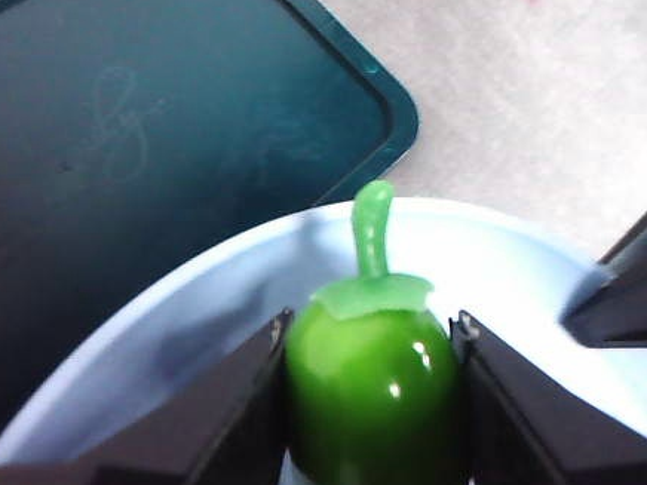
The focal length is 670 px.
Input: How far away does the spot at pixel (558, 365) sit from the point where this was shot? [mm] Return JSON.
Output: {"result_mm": 213}
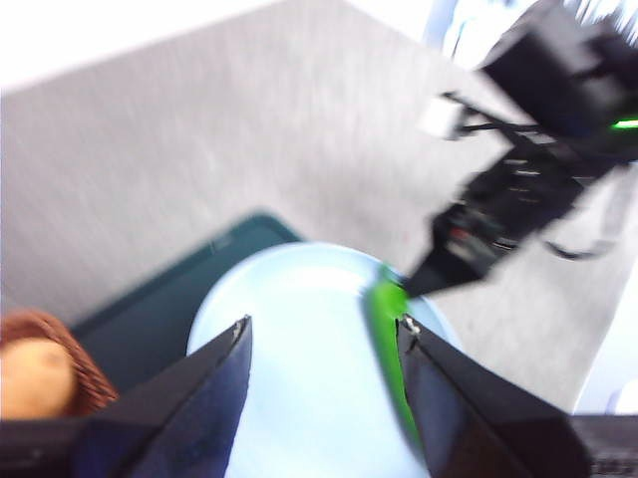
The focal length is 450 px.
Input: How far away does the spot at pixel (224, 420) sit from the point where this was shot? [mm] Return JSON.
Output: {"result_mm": 105}
